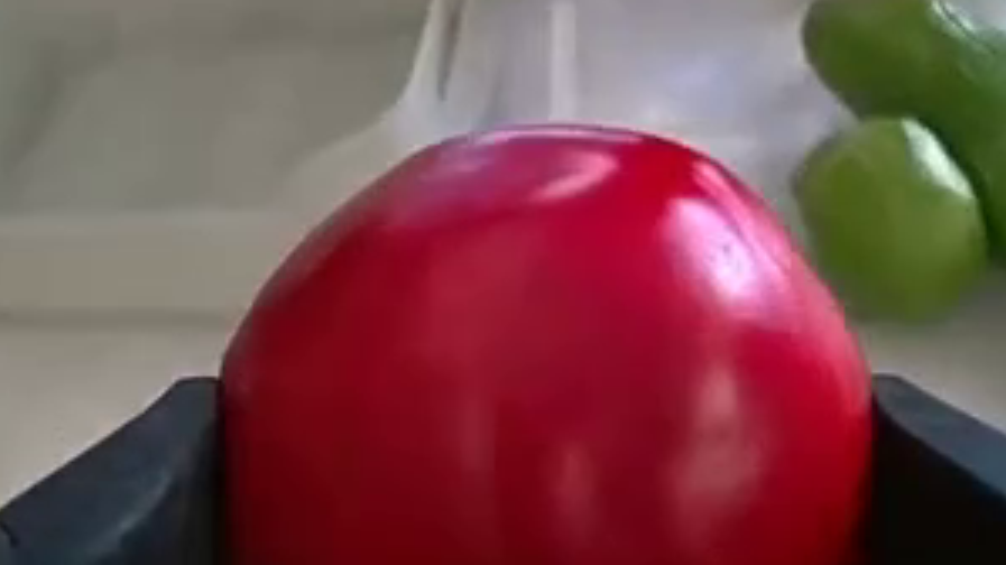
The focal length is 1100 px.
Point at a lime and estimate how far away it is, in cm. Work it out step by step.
Position in the image: (886, 200)
Endpoints: (841, 132), (943, 314)
Span in pixels = sqrt((943 - 841)^2 + (314 - 132)^2) = 209 px
True span ≈ 5.3 cm
Depth = focal length * true span / span in pixels = 1100 * 5.3 / 209 = 27.9 cm
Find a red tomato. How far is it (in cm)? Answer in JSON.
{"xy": [550, 374], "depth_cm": 8.8}
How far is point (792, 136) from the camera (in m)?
0.346
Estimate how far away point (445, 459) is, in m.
0.088
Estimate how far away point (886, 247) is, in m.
0.273
